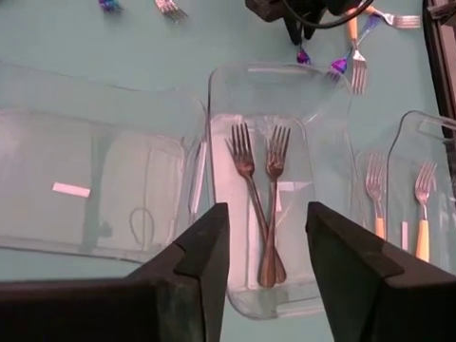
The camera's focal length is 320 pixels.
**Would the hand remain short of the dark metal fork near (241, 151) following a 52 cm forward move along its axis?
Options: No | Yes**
No

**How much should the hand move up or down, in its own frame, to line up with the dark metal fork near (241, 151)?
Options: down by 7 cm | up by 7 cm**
down by 7 cm

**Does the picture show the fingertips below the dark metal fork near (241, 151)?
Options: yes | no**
yes

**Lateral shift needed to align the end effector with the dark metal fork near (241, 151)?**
Left by 1 cm

